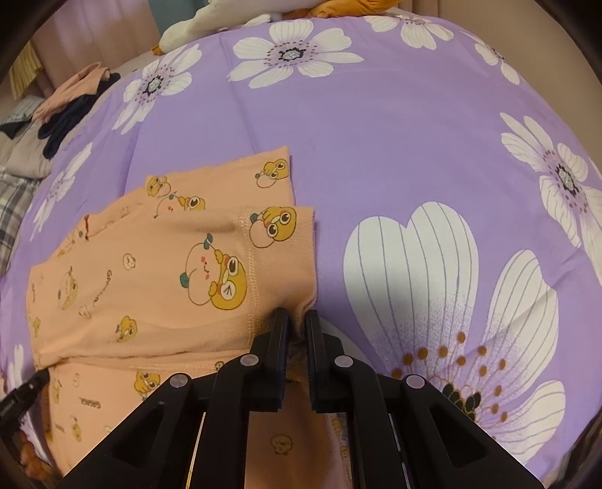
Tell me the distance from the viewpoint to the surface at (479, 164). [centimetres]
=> approximately 14.6 centimetres
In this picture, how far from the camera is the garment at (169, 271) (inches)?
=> approximately 5.3 inches
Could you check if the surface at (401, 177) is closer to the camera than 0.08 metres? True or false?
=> false
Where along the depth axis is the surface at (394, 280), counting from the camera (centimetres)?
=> approximately 11.9 centimetres
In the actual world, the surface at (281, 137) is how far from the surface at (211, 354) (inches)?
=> approximately 7.0 inches
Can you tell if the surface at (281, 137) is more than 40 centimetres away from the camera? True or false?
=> false
